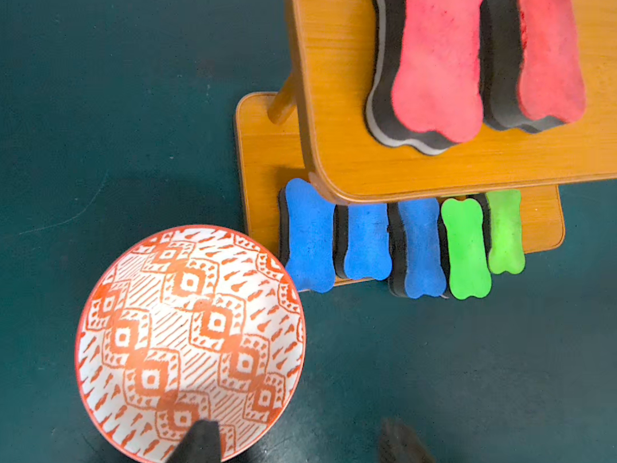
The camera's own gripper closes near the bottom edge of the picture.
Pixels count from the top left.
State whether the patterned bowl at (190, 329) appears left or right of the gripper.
left
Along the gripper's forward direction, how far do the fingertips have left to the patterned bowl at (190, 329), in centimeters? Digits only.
12.5
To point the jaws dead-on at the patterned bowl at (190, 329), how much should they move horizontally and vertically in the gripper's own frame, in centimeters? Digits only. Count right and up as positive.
-6.9, -7.4
